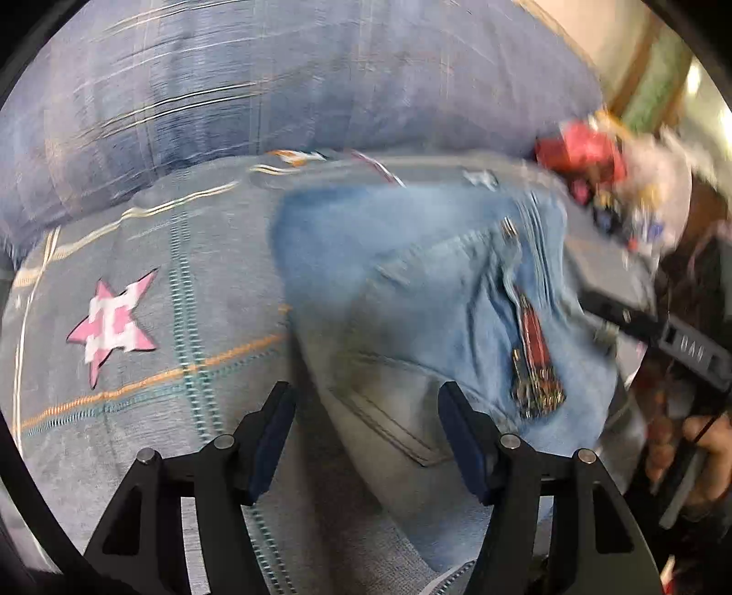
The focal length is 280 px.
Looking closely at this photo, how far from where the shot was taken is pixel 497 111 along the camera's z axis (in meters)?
0.42

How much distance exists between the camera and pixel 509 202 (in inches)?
6.39

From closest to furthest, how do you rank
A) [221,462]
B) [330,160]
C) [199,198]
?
[221,462], [199,198], [330,160]

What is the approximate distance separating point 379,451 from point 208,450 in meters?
0.08

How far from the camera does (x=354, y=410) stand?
12.4 cm

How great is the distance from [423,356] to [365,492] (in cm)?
7.8

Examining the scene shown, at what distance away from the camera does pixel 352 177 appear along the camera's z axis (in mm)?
277

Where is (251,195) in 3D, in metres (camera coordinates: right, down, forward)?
(-0.109, -0.114, 0.238)

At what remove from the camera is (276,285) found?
0.18 m

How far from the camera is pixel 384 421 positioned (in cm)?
12.0

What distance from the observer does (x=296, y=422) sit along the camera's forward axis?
139 millimetres

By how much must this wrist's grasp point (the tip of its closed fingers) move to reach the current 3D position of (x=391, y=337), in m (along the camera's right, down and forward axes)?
(0.013, -0.024, 0.003)

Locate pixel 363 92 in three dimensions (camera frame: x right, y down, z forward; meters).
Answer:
(-0.002, -0.318, 0.311)

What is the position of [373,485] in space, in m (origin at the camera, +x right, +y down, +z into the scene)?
(0.004, 0.080, 0.115)

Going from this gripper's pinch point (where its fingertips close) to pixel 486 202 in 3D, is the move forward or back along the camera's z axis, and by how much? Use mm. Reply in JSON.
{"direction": "forward", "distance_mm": 30}

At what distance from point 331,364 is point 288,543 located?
9.8cm

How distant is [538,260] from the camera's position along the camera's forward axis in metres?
0.16

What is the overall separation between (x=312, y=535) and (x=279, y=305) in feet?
0.46

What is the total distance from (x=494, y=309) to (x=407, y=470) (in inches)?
3.74

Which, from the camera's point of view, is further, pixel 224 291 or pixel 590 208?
pixel 590 208

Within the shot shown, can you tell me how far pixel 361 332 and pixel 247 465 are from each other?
8.4cm

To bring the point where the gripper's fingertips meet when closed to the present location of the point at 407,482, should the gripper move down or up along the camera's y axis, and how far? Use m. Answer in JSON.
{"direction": "down", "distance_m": 0.042}

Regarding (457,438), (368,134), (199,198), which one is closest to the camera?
(457,438)

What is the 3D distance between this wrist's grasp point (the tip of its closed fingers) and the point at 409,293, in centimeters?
5.2

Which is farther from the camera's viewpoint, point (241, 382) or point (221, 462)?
point (241, 382)

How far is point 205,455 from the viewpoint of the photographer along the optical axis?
63mm

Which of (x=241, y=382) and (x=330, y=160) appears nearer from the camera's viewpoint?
(x=241, y=382)
